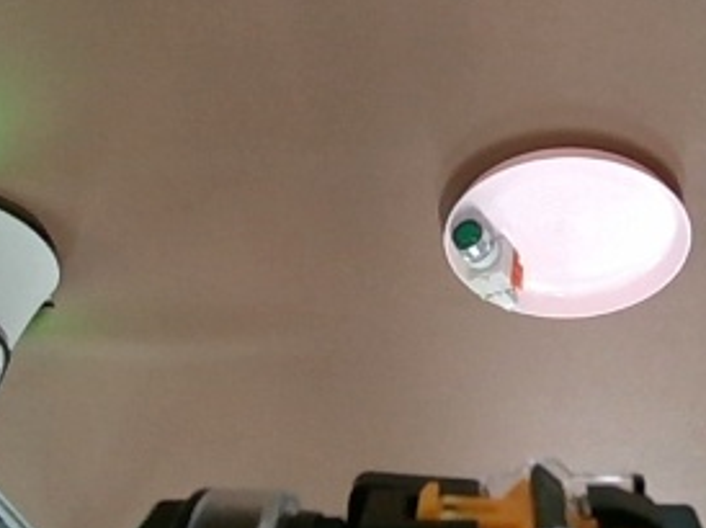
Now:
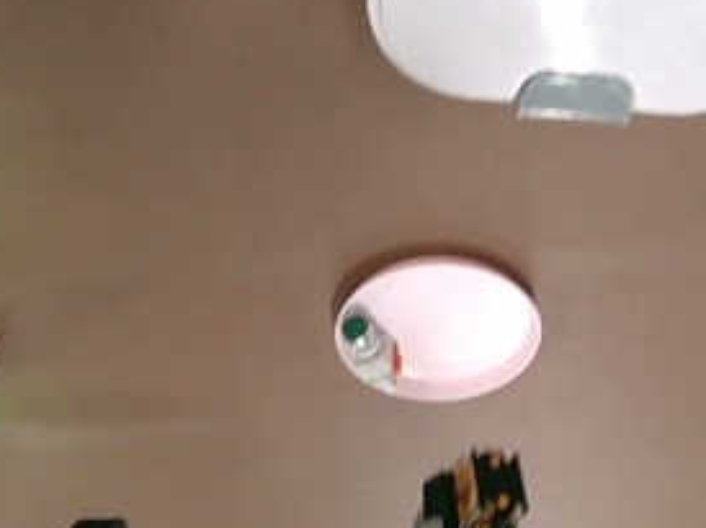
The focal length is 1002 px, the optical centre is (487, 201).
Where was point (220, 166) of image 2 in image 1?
[301, 38]
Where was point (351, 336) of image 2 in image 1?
[463, 243]
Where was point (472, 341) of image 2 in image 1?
[607, 249]
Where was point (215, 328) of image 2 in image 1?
[306, 234]
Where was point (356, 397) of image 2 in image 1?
[471, 313]
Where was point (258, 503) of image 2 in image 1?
[364, 426]
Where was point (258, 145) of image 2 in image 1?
[346, 11]
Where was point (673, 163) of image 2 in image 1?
out of view
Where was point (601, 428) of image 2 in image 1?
out of view
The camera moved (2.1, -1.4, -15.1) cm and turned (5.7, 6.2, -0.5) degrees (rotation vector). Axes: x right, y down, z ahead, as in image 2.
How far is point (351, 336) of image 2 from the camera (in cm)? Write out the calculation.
Same point in image 1: (463, 243)
Lens distortion: small
With the camera's turn undone = (463, 243) rotated by (-5.7, -6.2, 0.5) degrees = (352, 344)
Disparity in y = 344 − 336 = 8 px, too small to triangulate
Depth by eye ≈ 88.5 cm
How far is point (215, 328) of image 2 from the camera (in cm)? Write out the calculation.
Same point in image 1: (306, 234)
Lens distortion: small
With the camera's turn undone = (306, 234) rotated by (-5.7, -6.2, 0.5) degrees = (188, 335)
Disparity in x = 188 − 215 = -27 px
Pixels from centre = 188 − 487 = -299 px
Depth = (focal length × move right − pixels from centre × move ahead) ÷ disparity = (1002 × 2.1 − (-299) × (-15.1)) ÷ (-27) = (2104.2 − 4514.9) ÷ (-27) = -2410.7 ÷ (-27) = 89.3 cm
